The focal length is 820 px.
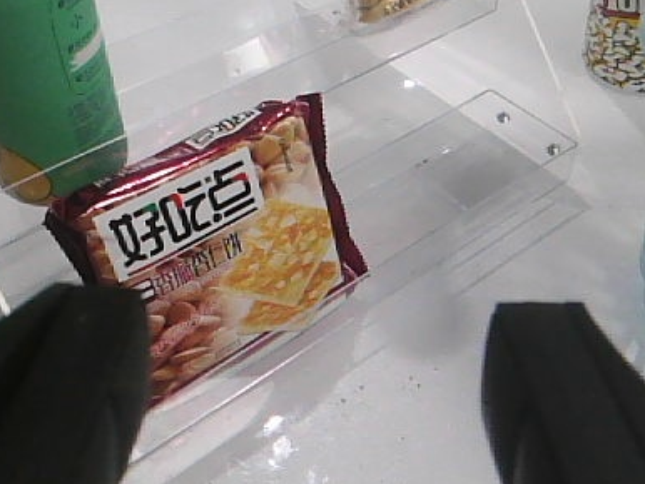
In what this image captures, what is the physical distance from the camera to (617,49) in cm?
58.7

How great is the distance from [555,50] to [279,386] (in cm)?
37.3

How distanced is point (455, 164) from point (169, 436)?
262 millimetres

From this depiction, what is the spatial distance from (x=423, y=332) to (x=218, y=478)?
13.5cm

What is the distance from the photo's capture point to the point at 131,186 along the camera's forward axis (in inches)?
14.53

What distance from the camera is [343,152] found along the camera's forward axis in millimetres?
570

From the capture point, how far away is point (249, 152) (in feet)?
1.282

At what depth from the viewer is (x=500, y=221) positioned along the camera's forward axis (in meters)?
0.522

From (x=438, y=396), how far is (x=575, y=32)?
0.373 m

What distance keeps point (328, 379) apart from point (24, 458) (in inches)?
14.51

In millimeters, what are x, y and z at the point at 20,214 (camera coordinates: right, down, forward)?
(-196, -18, 538)

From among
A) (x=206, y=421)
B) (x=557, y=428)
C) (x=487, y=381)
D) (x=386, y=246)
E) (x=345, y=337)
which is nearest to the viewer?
(x=557, y=428)

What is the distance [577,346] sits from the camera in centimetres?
10.1

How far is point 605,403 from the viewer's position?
0.091m

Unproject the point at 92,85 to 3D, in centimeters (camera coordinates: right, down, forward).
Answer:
(-10.4, -7.0, 36.6)

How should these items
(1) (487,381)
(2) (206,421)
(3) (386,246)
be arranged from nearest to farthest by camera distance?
(1) (487,381)
(2) (206,421)
(3) (386,246)

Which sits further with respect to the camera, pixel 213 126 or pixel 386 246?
pixel 386 246

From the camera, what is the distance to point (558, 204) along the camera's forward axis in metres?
0.531

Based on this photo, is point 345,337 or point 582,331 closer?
point 582,331

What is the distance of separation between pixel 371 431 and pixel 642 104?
337mm

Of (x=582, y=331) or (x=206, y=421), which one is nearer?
(x=582, y=331)

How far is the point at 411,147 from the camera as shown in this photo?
57.2 cm

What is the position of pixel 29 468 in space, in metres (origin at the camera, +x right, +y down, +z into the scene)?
(-0.028, 0.021, 0.080)
